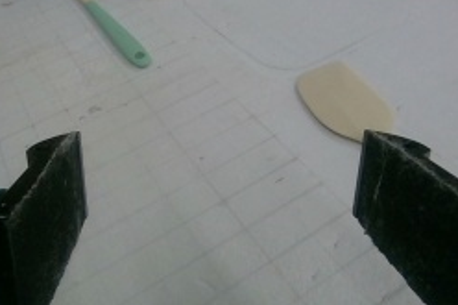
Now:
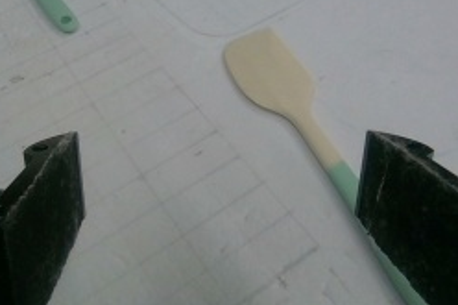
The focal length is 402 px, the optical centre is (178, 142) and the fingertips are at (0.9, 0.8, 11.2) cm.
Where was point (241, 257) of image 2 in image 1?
[334, 285]
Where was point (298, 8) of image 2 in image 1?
[367, 42]
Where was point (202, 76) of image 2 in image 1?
[276, 106]
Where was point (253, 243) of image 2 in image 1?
[346, 270]
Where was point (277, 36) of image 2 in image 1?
[349, 68]
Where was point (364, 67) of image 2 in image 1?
[443, 97]
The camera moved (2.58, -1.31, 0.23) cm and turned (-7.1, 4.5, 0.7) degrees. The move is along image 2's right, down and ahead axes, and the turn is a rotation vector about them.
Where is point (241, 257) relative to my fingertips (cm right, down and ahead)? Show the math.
Same point in image 1: (334, 285)
Lens distortion: small
Without the rotation = (334, 285) rotated by (7.1, -4.5, -0.7) degrees = (295, 226)
Disparity in x = 295 - 241 = 54 px
Pixels from centre = 295 - 178 = 117 px
Depth = (focal length * move right - pixels from centre * move ahead) / disparity = (402 * 2.58 - 117 * 0.23) / 54 = (1037.16 - 26.91) / 54 = 1010.25 / 54 = 18.7 cm
Right of the camera = (x - centre x) * depth / focal length = (241 - 178) * 18.7 / 402 = 2.9 cm
Down from the camera = (y - centre y) * depth / focal length = (257 - 142) * 18.7 / 402 = 5.3 cm
Offset = (right, down, depth) - fingertips = (2.9, 5.3, 18.7) - (0.9, 0.8, 11.2) = (2.0, 4.5, 7.5) cm
Between the fingers? no
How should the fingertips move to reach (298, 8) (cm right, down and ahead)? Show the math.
Same point in image 1: (367, 42)
Lens distortion: small
Without the rotation = (367, 42) rotated by (7.1, -4.5, -0.7) degrees = (335, -11)
Disparity in x = 335 - 298 = 37 px
Pixels from centre = 335 - 178 = 157 px
Depth = (focal length * move right - pixels from centre * move ahead) / disparity = (402 * 2.58 - 157 * 0.23) / 37 = (1037.16 - 36.11) / 37 = 1001.05 / 37 = 27.1 cm
Right of the camera = (x - centre x) * depth / focal length = (298 - 178) * 27.1 / 402 = 8.1 cm
Down from the camera = (y - centre y) * depth / focal length = (8 - 142) * 27.1 / 402 = -9.0 cm
Offset = (right, down, depth) - fingertips = (8.1, -9.0, 27.1) - (0.9, 0.8, 11.2) = (7.2, -9.8, 15.9) cm
Between the fingers? no
